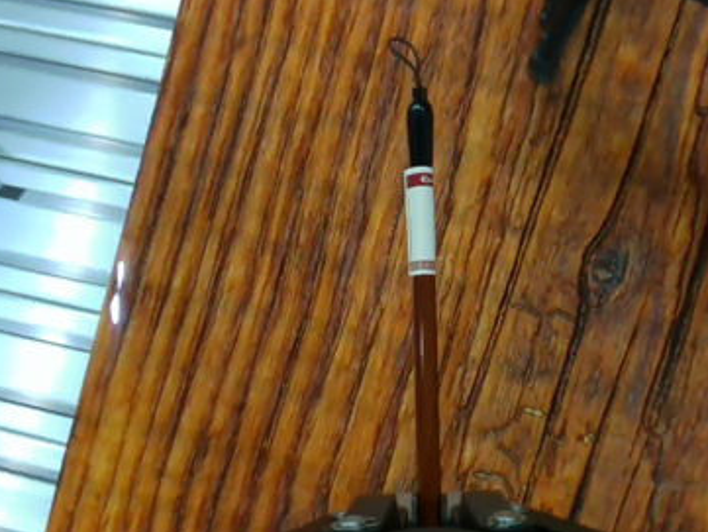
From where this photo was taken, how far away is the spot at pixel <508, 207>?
0.506 m

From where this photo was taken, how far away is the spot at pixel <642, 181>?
0.491 m

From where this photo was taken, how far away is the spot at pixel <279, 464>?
0.519 m

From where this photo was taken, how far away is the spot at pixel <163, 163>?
0.549 m

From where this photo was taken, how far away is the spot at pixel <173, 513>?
0.529 m

